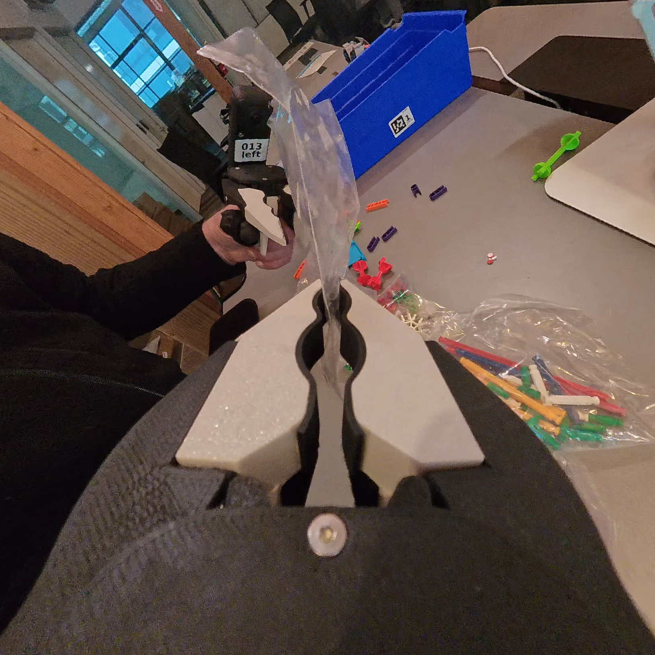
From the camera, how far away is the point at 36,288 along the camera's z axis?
1.373ft

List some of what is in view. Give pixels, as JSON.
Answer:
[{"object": "empty clear bag", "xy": [313, 166]}]

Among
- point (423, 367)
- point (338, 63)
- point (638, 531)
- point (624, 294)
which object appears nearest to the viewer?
point (423, 367)

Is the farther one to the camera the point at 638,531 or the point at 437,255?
the point at 437,255

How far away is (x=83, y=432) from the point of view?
0.976 feet

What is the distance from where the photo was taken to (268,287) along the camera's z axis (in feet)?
1.865

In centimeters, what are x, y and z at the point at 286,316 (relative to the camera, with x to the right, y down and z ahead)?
(-1.3, -0.4, 10.5)

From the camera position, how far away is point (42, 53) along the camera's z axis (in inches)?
142.35

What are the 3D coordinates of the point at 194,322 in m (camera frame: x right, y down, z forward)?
(-0.360, -0.019, 0.891)

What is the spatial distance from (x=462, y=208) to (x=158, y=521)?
1.437 ft

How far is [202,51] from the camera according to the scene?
108mm

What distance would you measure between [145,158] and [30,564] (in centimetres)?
517.8

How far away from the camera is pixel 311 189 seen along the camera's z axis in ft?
0.341

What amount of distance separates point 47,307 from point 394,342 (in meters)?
0.451

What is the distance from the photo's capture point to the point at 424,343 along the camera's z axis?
0.094 m

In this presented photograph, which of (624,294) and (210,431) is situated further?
(624,294)

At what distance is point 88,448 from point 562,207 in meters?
0.505

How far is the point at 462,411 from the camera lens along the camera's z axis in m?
0.075
